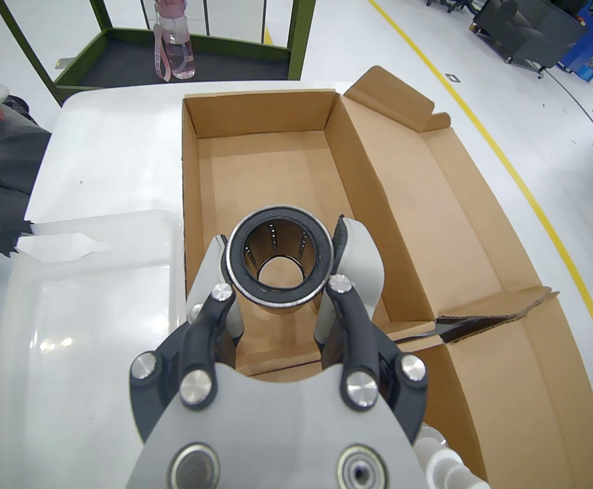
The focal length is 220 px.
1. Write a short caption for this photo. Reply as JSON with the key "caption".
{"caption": "A gripper holds a hollow cylindrical part above a cardboard box"}
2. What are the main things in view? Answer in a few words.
Gripper, hollow cylinder, cardboard box, clear plastic tray, pink bottle, white table
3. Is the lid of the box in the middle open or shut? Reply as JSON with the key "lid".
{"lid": "open"}
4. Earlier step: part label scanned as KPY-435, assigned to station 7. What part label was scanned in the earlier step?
The scanned part label was KPY-435.
5. I need to know if point x=199, y=71 is closer than 0.98 m to the camera. (Y/N)
Y
6. Distance of the linear bearing seen at x=278, y=295 from the lens?
~0.100 m
